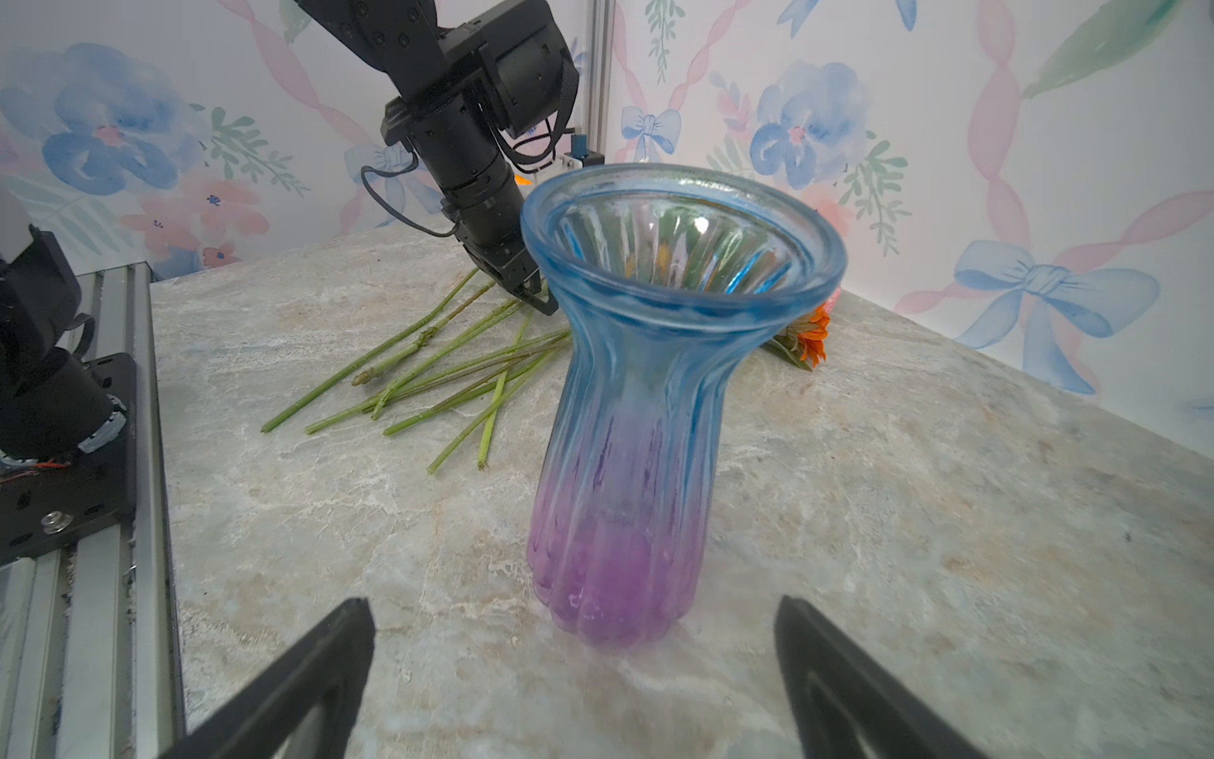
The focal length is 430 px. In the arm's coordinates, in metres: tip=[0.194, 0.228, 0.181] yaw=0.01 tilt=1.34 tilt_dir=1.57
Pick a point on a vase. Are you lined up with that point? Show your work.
Vase: at (659, 233)
Spot straight below the gripper: below the picture
Gap right in the picture ≈ 0.034 m
Gap up in the picture ≈ 0.120 m
Picture right, in the arm's axes = (cos(yaw), sin(yaw)) = (cos(0.01), sin(0.01)) = (1.000, 0.010)
Picture up, in the arm's axes = (-sin(yaw), cos(yaw)) = (-0.010, 1.000)
Move = gap right × picture right + gap up × picture up = 0.034 × (1.000, 0.010) + 0.120 × (-0.010, 1.000) = (0.033, 0.120) m
Target = tip + move = (0.194, 0.228) + (0.033, 0.120) = (0.227, 0.348) m
Length of the move = √(0.033² + 0.120²) = 0.124 m
Lined up (within 0.02 m)? 0.124 ≥ 0.02, so no
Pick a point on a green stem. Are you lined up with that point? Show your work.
Green stem: at (545, 357)
Spot straight below the gripper: below the picture
Gap right in the picture ≈ -0.017 m
Gap up in the picture ≈ 0.304 m
Picture right, in the arm's axes = (cos(yaw), sin(yaw)) = (cos(0.01), sin(0.01)) = (1.000, 0.010)
Picture up, in the arm's axes = (-sin(yaw), cos(yaw)) = (-0.010, 1.000)
Move = gap right × picture right + gap up × picture up = -0.017 × (1.000, 0.010) + 0.304 × (-0.010, 1.000) = (-0.020, 0.304) m
Target = tip + move = (0.194, 0.228) + (-0.020, 0.304) = (0.174, 0.532) m
Length of the move = √((-0.020)² + 0.304²) = 0.305 m
Lined up (within 0.02 m)? 0.305 ≥ 0.02, so no
